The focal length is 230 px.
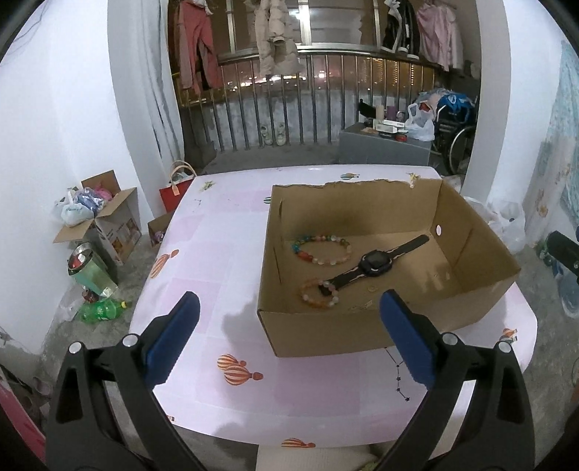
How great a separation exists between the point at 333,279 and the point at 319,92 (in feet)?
7.343

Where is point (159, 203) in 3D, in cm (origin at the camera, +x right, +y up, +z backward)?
(-81.0, 19.8, -123.7)

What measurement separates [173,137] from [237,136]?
46.42 inches

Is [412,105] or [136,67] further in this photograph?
[412,105]

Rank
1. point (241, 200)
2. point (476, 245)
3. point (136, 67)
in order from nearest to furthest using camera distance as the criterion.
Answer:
point (476, 245)
point (241, 200)
point (136, 67)

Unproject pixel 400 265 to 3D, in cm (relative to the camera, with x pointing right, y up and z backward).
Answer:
(18.3, -4.9, -33.8)

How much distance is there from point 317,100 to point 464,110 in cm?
143.4

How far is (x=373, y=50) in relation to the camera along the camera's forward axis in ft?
5.110

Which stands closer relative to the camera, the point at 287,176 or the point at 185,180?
the point at 287,176

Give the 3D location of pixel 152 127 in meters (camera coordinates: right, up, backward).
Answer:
(-0.836, 0.653, -1.075)

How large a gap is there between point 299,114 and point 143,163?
1.660m

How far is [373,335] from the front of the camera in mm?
209

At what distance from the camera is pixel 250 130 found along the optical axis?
222.7cm

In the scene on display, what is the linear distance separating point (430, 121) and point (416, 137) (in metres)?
0.157

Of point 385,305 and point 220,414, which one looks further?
point 220,414

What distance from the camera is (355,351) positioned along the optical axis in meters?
0.238

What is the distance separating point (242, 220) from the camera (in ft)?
1.546

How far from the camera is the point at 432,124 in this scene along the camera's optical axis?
3.457ft

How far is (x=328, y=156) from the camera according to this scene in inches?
77.97

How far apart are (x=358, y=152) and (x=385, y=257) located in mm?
1080

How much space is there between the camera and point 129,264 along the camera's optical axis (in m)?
1.063

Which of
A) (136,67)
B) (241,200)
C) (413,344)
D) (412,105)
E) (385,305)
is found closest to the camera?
(413,344)

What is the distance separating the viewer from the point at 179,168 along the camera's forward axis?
48.76 inches
